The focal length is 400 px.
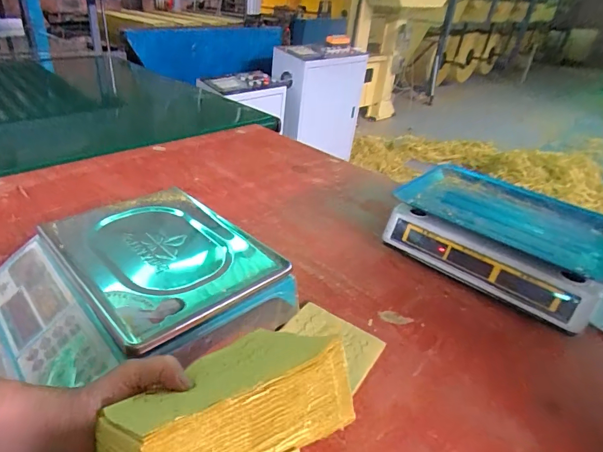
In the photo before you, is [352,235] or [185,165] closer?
[352,235]

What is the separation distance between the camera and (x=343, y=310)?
61.8 cm

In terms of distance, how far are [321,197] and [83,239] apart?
1.839 feet

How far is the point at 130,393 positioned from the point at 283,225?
1.745 ft

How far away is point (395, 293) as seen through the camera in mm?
656

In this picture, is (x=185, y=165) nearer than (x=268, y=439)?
No

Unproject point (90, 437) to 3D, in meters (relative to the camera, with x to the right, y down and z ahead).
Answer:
(-0.159, 0.160, 0.285)

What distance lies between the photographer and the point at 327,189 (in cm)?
97.5

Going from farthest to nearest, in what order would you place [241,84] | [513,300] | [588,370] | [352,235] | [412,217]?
1. [241,84]
2. [352,235]
3. [412,217]
4. [513,300]
5. [588,370]

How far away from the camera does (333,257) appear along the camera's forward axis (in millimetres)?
723

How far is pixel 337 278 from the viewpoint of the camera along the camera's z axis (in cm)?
67.1

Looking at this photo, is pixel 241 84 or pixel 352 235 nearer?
pixel 352 235

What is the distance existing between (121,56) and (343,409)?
230.8 cm

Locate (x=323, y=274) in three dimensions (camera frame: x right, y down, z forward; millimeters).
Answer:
(36, 82, 677)

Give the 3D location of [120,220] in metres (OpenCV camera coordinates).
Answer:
(-0.266, -0.008, 0.555)

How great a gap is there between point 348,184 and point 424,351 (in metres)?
0.540

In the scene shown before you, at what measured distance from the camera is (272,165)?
3.399 feet

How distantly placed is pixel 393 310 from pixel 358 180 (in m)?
0.495

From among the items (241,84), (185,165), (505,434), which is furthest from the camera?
(241,84)

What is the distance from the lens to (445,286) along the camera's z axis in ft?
2.247

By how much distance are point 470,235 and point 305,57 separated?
217.2cm

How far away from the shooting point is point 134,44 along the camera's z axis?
198.1cm

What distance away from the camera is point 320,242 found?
30.25 inches
